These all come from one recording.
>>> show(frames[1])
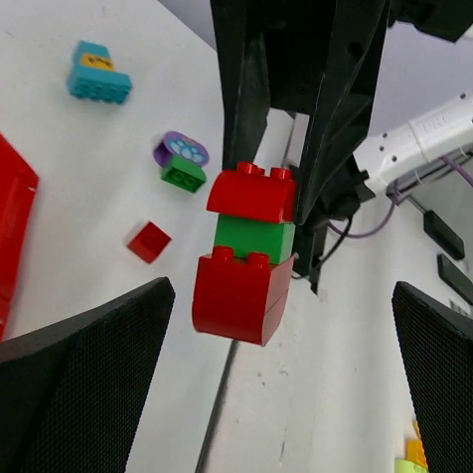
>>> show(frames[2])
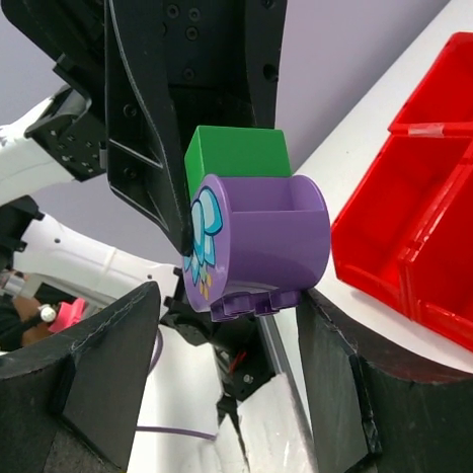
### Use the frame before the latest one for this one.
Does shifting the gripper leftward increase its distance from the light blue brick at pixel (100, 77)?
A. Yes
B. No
B.

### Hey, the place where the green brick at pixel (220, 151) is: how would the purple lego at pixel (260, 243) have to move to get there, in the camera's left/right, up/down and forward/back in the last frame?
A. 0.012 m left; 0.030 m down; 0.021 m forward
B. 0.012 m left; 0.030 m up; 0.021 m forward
B.

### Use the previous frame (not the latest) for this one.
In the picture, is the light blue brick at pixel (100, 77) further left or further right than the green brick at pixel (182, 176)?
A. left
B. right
A.

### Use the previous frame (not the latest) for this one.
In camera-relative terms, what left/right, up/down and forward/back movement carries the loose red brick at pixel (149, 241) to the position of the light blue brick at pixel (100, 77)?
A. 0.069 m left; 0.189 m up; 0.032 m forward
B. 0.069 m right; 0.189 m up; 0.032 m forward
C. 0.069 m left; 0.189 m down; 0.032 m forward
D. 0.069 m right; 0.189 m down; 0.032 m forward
A.

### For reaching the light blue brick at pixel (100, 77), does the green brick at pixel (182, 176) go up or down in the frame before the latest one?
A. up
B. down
A.

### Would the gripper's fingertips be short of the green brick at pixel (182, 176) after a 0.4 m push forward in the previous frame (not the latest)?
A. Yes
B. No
B.

